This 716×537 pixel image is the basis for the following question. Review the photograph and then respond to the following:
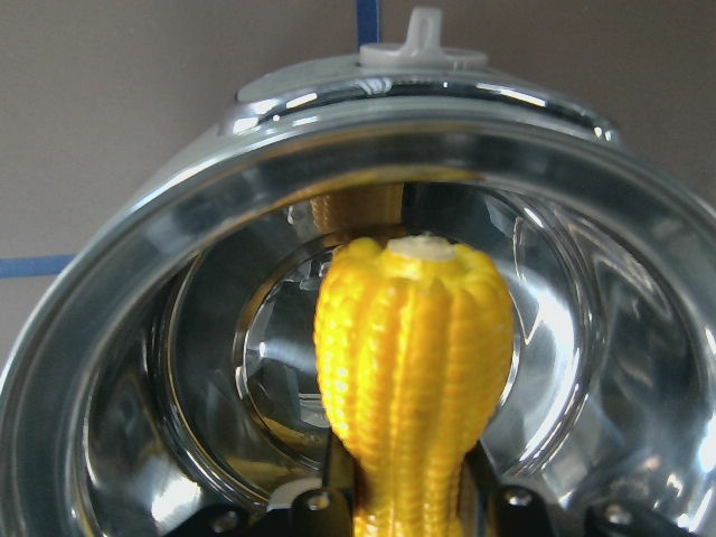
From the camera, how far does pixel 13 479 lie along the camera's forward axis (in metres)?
0.142

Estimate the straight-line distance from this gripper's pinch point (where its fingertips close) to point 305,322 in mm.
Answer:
90

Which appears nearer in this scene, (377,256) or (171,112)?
(377,256)

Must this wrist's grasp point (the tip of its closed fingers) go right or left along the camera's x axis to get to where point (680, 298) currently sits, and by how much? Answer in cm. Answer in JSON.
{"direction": "right", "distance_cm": 8.1}

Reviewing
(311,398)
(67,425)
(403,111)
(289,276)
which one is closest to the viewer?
(403,111)

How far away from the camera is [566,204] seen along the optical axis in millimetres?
135

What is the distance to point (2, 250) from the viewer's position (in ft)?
0.832

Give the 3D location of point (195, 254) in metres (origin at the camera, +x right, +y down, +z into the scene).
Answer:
(-0.044, -0.003, 0.135)

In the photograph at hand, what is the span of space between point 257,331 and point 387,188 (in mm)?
91

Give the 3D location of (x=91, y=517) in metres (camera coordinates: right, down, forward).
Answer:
(-0.086, 0.079, 0.163)

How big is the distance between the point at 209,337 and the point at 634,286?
0.553 feet

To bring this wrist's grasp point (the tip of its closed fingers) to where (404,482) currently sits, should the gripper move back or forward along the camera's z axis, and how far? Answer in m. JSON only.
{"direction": "back", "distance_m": 0.027}

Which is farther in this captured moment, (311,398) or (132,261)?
(311,398)

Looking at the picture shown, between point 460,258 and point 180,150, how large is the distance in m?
0.167

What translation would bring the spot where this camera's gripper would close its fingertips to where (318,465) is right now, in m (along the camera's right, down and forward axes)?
(-0.034, 0.040, 0.096)

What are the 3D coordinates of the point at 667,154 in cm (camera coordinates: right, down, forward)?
(15.4, -5.7, 26.2)

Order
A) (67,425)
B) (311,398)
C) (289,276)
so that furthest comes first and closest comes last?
(311,398) > (289,276) > (67,425)

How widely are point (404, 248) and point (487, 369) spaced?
36mm

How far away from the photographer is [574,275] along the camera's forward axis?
0.215 meters

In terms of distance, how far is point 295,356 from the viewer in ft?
0.792

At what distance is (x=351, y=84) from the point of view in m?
0.130

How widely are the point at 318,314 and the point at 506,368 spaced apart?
0.050 meters

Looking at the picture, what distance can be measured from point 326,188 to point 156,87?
0.147 metres

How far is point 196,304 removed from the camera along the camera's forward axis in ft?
0.704

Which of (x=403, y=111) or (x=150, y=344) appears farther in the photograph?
(x=150, y=344)

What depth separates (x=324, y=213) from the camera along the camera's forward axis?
0.657 feet

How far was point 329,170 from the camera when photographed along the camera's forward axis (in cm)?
12.5
